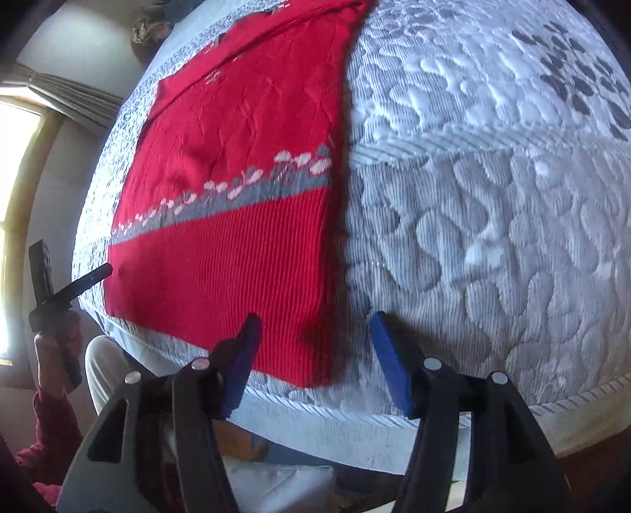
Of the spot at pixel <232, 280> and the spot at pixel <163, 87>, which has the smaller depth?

The spot at pixel <232, 280>

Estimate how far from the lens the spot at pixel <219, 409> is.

6.3 centimetres

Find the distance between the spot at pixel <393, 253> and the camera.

12.9 centimetres

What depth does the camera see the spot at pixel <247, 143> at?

19.3 centimetres

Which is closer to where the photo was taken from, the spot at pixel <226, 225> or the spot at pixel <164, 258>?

The spot at pixel <226, 225>

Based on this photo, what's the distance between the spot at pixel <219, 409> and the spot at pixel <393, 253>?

11.1 centimetres

